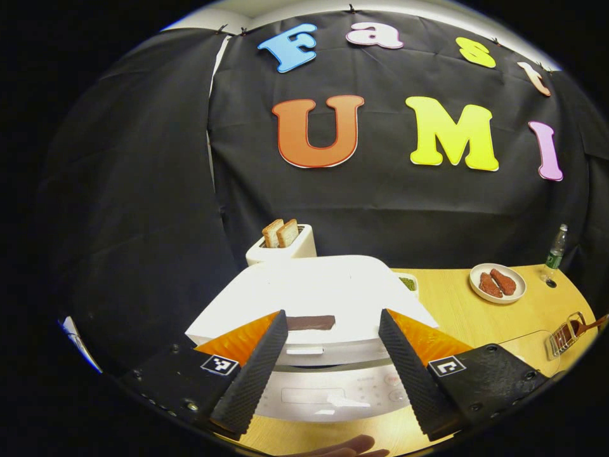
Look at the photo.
In terms of depth, which comes first from the camera: the toaster located at (281, 244) or the point at (329, 162)?
The toaster located at (281, 244)
How far off is the point at (509, 240) from whoever took this picture?
About 19.7 inches
Of the point at (373, 145) and the point at (195, 205), which one is farther from the camera?
The point at (195, 205)
Depth reading at the point at (314, 158)?
About 25.6 inches
50 inches — is the point at (441, 193) closer than that to the camera? Yes or no?
Yes
